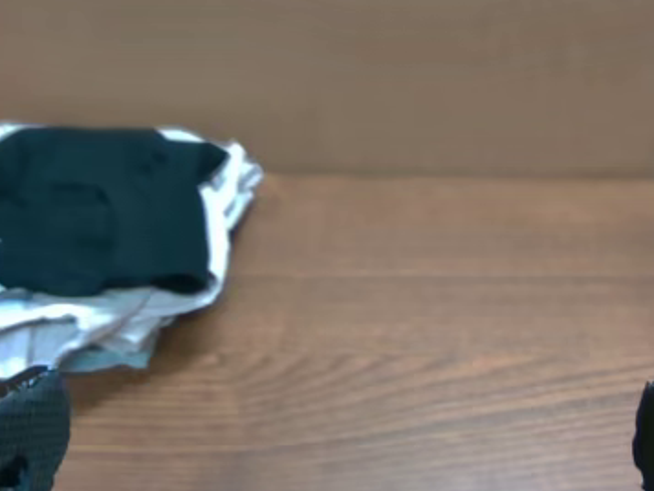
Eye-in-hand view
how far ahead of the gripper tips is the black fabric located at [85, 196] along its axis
11.6 inches.
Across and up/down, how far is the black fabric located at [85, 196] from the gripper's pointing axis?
Left 7.4 inches, then down 4.4 inches.
